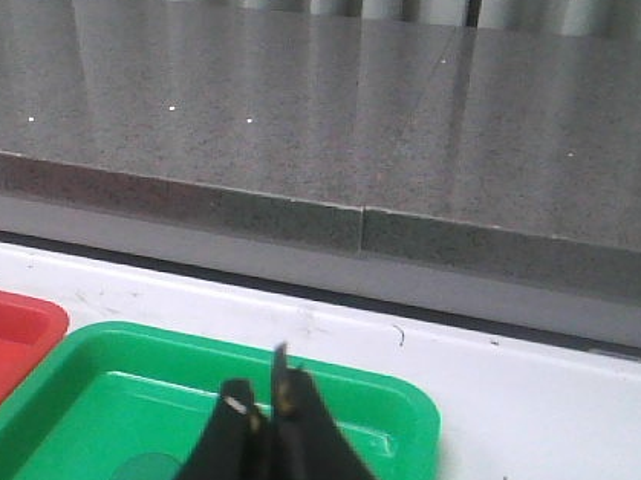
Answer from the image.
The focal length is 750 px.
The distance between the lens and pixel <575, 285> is 57 cm.
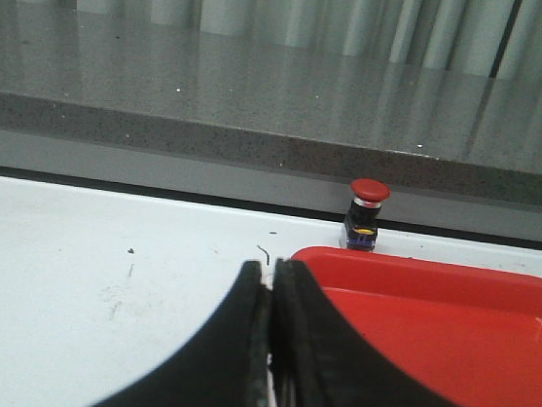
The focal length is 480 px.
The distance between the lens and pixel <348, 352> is 8 cm.
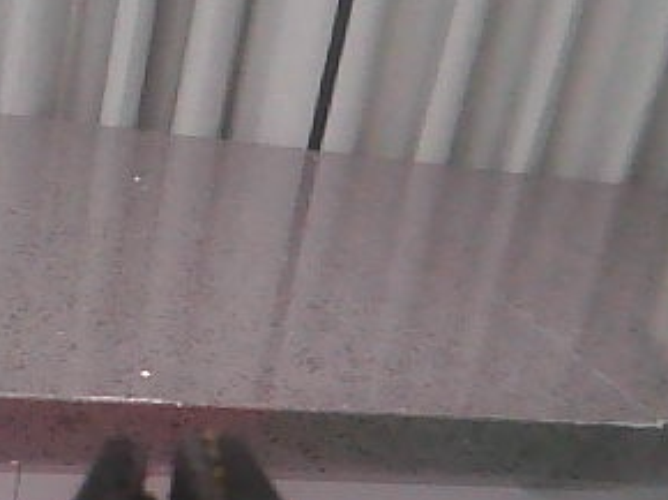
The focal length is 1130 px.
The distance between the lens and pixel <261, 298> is 77 cm.
